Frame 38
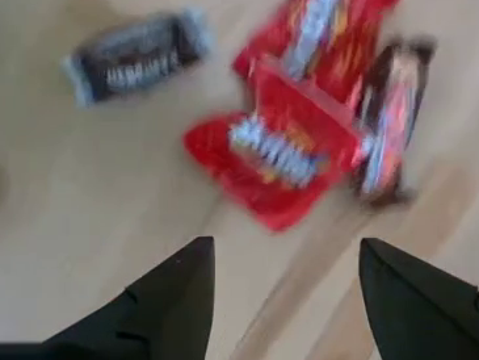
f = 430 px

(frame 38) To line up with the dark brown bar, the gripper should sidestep left.
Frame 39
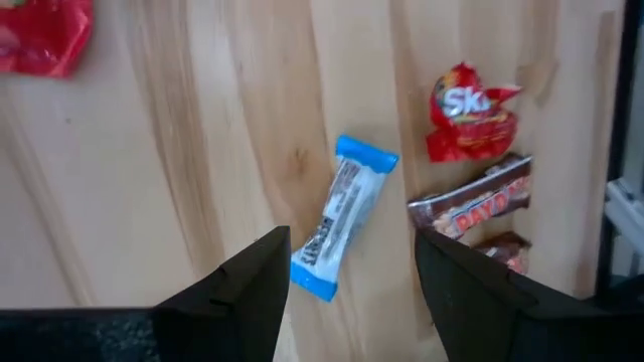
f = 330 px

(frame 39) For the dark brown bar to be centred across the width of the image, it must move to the left.
